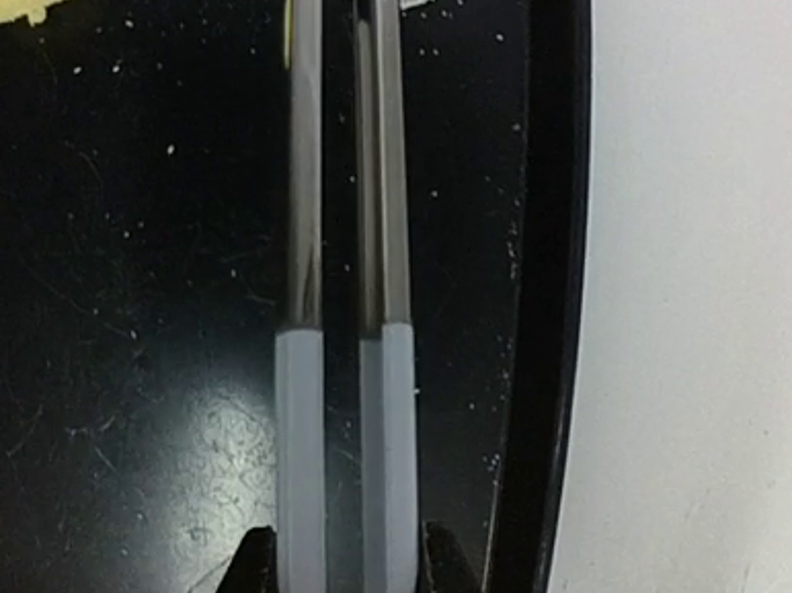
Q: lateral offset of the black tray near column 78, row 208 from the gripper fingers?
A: 9.3 centimeters left to line up with the black tray.
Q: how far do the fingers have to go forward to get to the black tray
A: About 14.6 centimeters, forward only.
